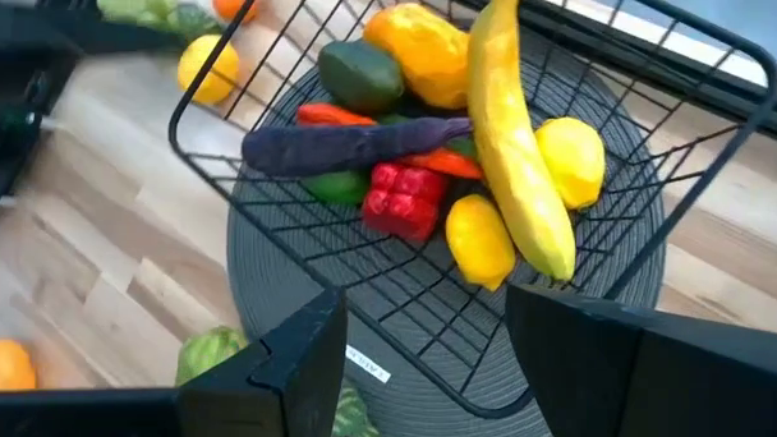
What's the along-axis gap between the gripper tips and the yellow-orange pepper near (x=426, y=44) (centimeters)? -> 25 cm
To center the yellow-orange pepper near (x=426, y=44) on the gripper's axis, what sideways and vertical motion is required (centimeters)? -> right: 2 cm, then up: 8 cm
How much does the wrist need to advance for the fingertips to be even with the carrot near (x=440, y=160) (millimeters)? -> 205 mm
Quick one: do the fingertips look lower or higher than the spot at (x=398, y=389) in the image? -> higher
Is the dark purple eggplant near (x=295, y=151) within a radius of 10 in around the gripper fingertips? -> yes
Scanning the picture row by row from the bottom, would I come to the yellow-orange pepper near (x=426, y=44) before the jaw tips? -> no
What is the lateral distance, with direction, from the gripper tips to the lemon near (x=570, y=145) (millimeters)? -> right: 113 mm
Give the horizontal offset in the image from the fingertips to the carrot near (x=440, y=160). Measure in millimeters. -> right: 25 mm
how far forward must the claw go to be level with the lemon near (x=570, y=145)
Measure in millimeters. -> 192 mm
